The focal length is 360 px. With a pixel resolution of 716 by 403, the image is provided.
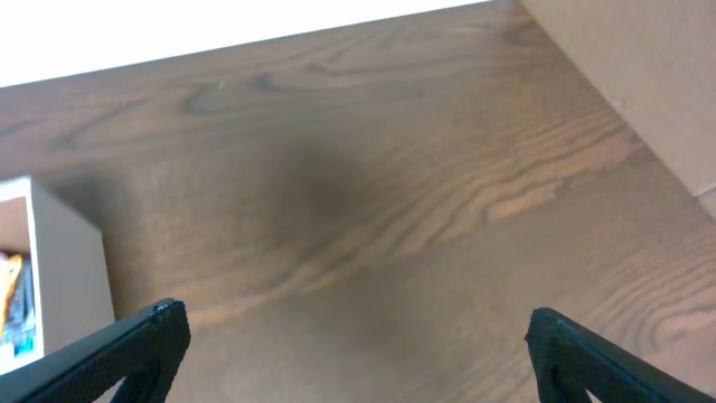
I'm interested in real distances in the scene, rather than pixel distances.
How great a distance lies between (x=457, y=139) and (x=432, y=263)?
170 mm

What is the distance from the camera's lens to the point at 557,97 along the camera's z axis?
51.2 cm

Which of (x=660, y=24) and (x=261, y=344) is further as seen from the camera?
(x=660, y=24)

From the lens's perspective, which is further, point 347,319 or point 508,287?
point 508,287

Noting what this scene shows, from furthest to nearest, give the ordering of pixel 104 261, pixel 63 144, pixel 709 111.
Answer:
pixel 709 111
pixel 63 144
pixel 104 261

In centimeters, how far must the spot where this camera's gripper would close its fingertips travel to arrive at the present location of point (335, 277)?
26.6

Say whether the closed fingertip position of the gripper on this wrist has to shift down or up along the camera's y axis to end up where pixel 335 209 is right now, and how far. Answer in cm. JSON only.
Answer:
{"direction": "up", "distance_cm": 2.4}

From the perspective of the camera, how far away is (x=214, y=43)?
0.472 meters

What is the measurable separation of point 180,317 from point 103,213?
1.098 ft

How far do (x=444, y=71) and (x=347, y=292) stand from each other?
0.342 metres

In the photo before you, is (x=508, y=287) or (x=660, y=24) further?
(x=660, y=24)

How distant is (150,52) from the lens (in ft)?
1.468

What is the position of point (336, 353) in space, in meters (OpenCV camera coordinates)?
(-0.016, 0.137, 0.325)

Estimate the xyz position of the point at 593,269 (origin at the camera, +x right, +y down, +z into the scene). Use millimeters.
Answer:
(261, 76, 392)

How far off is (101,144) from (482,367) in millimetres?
456

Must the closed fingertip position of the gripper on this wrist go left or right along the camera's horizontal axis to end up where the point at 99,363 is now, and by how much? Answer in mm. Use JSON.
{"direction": "left", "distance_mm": 47}

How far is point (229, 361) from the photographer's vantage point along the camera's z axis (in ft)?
1.026

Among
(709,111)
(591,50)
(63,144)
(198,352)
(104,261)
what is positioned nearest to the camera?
(198,352)

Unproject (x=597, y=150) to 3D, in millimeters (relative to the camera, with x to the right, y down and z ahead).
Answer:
(321, -65, 475)

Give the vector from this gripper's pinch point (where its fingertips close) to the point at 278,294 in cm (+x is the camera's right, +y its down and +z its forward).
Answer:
(-7.2, 5.5, 24.8)

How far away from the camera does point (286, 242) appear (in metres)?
0.368

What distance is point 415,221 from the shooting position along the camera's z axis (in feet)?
1.297

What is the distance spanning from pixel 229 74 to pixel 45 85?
210mm

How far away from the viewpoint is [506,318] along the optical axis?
357mm

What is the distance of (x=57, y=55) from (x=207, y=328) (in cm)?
35.7

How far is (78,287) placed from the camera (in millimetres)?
276

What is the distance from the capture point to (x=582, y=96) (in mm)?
519
